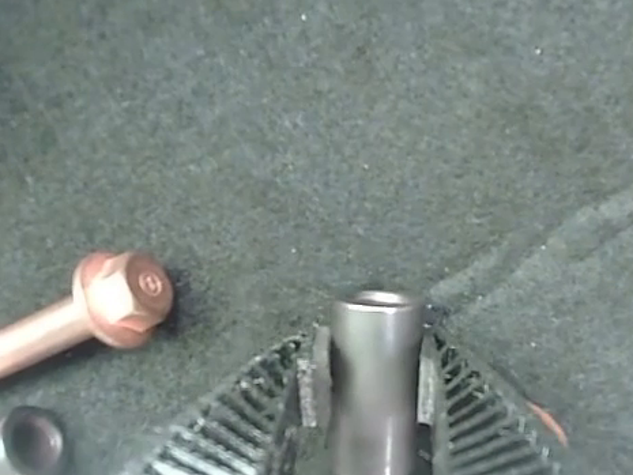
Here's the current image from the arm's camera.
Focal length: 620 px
the sleeve at [376, 419] depth estimate (mm)	117
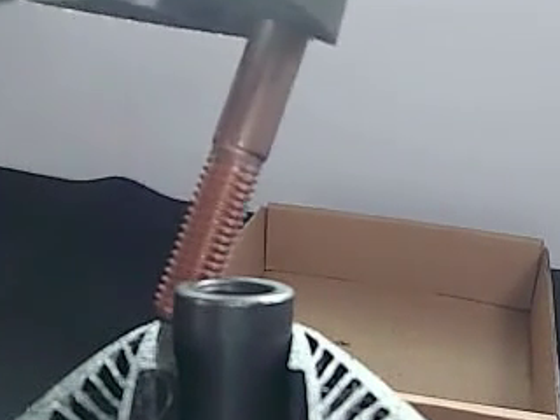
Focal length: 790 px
point [531, 153] depth estimate (mm)	458
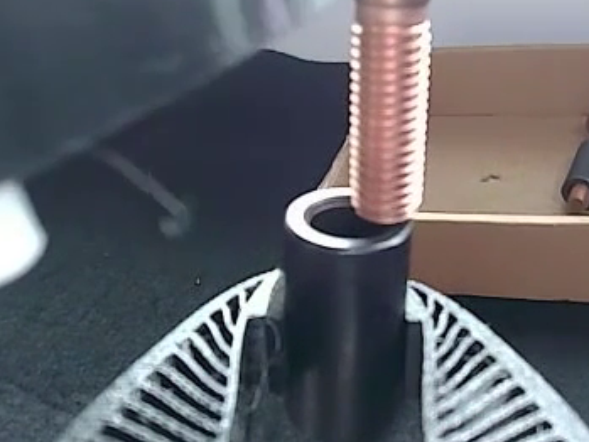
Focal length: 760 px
point [535, 120] depth estimate (mm)	422
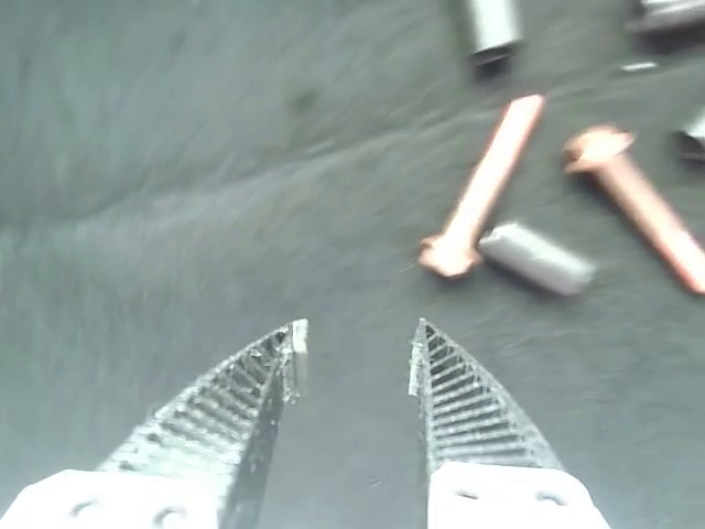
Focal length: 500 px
point [344, 465] depth estimate (mm)	189
